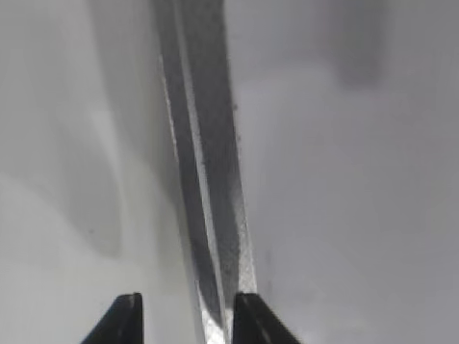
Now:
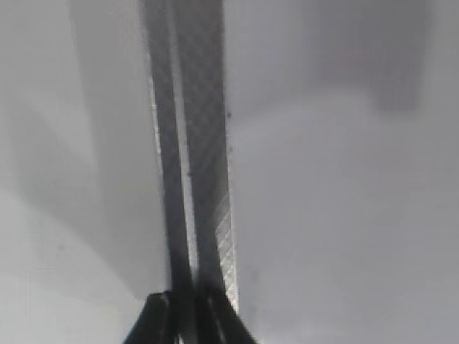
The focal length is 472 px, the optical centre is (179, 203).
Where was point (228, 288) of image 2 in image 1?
[245, 268]
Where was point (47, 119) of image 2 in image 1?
[78, 122]
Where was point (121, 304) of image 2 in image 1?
[147, 287]
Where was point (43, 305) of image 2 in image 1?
[78, 290]
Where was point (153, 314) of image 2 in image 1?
on the gripper
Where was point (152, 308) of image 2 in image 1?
on the gripper
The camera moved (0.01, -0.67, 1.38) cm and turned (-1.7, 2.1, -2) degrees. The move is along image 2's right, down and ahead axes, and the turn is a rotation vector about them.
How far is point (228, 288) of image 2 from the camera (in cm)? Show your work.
Match in image 1: (245, 268)
Lens distortion: small
With the camera's turn undone = (245, 268) rotated by (1.7, -2.1, 2) degrees = (225, 255)
Parallax in y = 255 - 288 = -33 px
Pixels from centre = 255 - 203 = 52 px
Depth = (focal length · move down - pixels from centre · move ahead) / parallax = (472 · (-0.67) - 52 · 1.38) / (-33) = (-316.24 - 71.76) / (-33) = -388 / (-33) = 11.8 cm
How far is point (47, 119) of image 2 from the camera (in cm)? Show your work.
Match in image 1: (78, 122)
Lens distortion: small
With the camera's turn undone = (78, 122) rotated by (1.7, -2.1, 2) degrees = (62, 103)
Parallax in y = 103 - 119 = -16 px
Pixels from centre = 103 - 203 = -100 px
Depth = (focal length · move down - pixels from centre · move ahead) / parallax = (472 · (-0.67) - (-100) · 1.38) / (-16) = (-316.24 - (-138)) / (-16) = -178.24 / (-16) = 11.1 cm
